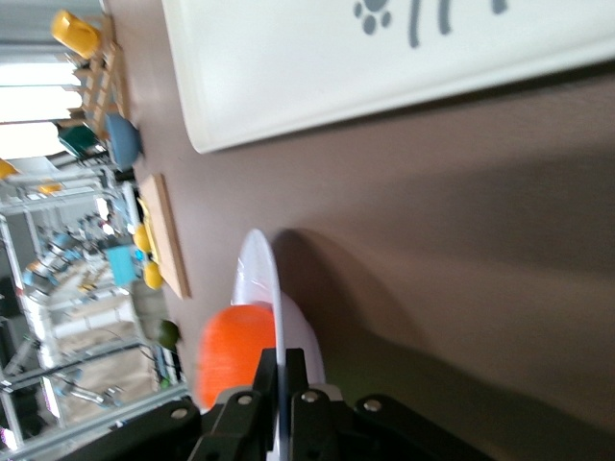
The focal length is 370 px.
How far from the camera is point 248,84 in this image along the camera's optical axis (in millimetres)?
238

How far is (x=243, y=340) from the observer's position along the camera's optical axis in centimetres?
20.3

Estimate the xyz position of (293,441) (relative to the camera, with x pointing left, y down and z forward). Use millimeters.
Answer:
(4, 51, 90)

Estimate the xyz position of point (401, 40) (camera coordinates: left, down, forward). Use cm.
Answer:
(-3.0, -6.3, 12.2)

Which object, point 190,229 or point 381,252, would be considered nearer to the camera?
point 381,252

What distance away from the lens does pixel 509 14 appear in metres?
0.090

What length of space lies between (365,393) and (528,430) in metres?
0.092

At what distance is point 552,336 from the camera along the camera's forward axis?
0.102 m

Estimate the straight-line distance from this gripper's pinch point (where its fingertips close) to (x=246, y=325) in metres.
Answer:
0.053

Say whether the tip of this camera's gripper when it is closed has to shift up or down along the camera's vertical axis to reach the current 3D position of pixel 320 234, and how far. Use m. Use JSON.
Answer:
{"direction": "up", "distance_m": 0.058}

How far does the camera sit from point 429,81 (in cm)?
11.5

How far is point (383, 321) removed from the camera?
0.170 meters

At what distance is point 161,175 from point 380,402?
654mm

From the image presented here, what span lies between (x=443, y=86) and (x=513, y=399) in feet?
0.322

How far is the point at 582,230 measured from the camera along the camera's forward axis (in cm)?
8.9

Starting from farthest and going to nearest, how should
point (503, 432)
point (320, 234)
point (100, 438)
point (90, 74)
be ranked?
point (90, 74) > point (320, 234) > point (503, 432) > point (100, 438)

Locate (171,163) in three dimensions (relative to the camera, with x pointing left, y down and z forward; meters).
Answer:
(0.214, -0.106, 0.573)

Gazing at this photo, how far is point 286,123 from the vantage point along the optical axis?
204 millimetres

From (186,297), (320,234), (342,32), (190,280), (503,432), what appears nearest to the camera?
(503,432)

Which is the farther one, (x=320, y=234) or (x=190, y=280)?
(x=190, y=280)

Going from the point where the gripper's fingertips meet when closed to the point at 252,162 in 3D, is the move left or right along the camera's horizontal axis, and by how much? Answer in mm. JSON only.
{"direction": "left", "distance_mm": 31}

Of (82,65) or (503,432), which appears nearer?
(503,432)

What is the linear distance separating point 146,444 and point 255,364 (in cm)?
9.6

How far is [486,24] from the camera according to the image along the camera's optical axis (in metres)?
0.096

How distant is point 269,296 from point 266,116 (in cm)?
10.9

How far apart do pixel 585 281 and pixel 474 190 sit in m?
0.038

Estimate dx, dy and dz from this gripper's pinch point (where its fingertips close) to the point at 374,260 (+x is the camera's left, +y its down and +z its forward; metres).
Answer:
(-0.040, -0.047, 0.003)
